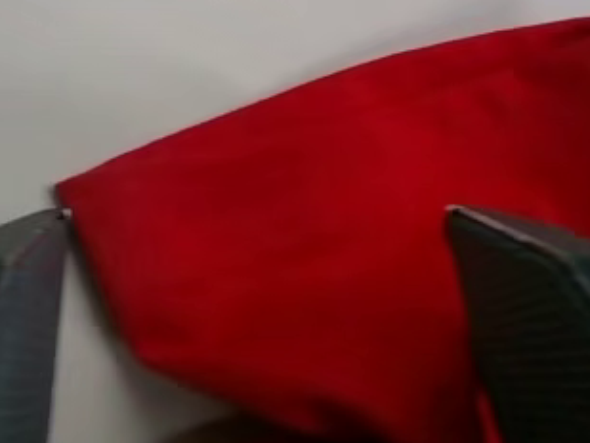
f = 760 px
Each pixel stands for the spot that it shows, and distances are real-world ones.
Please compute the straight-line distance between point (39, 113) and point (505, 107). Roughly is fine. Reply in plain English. Around 83 millimeters.
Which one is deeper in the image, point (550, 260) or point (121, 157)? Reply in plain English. It's point (121, 157).
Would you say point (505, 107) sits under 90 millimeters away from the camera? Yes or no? No.
